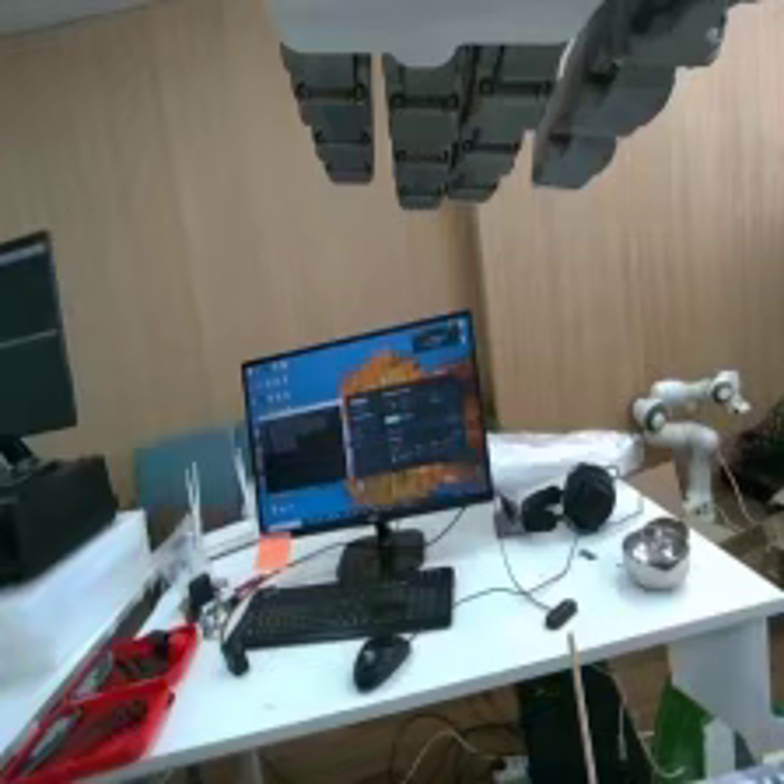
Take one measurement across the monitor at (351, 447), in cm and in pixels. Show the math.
Actual span ≈ 53.7 cm
Edge pixels: (252, 459), (485, 433)
Span in pixels = √((485 - 252)² + (459 - 433)²) = 234 px
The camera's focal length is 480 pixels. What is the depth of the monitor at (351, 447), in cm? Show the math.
Depth = focal length × actual span / span in pixels = 480 × 53.7 / 234 = 110.2 cm
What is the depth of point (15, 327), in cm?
105.4
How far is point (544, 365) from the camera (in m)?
2.606
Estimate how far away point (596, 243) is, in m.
2.585
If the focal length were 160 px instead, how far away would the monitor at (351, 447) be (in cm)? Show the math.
Depth = focal length × actual span / span in pixels = 160 × 53.7 / 234 = 36.7 cm
